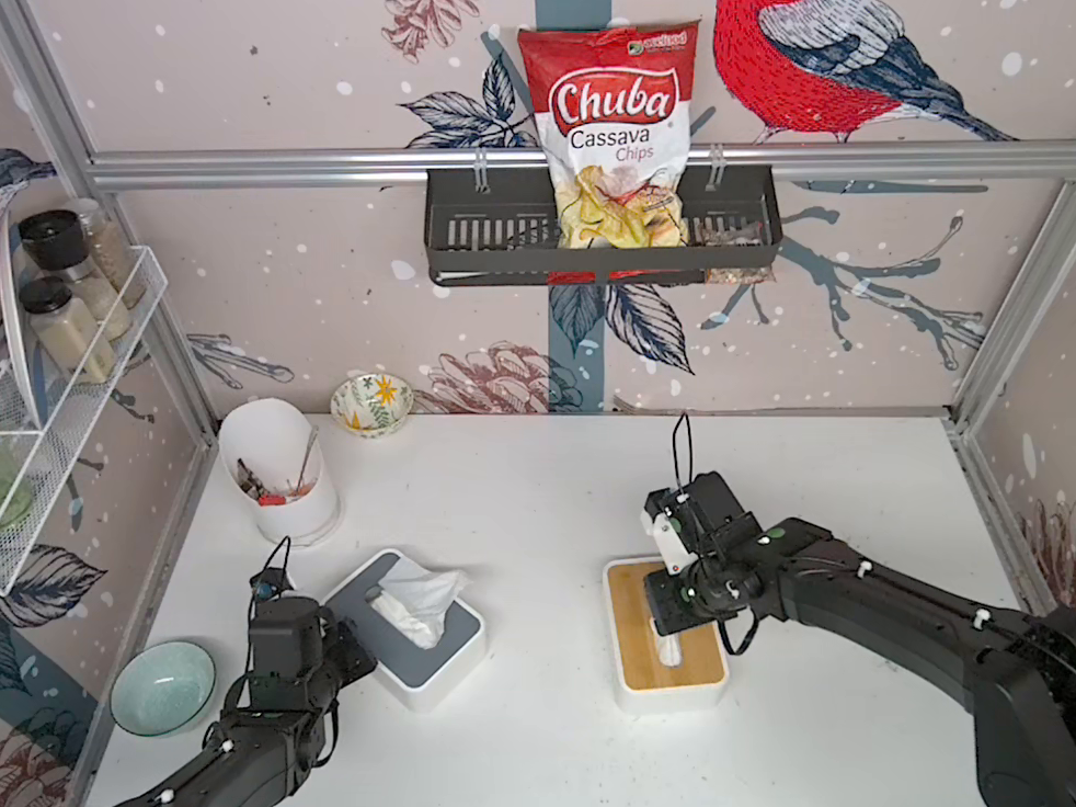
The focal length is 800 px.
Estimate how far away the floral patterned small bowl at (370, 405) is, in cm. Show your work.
Real size ≈ 12.1 cm
Edge pixels: (330, 405), (411, 405)
Size in pixels = 411 − 330 = 81 px
Distance from the camera = focal length × real size / size in pixels = 800 × 12.1 / 81 = 119.5 cm
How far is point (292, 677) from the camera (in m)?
0.698
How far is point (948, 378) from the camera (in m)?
1.240
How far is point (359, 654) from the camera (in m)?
0.825
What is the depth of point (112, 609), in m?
1.022
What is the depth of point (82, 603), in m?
0.957
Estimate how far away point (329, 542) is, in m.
1.079
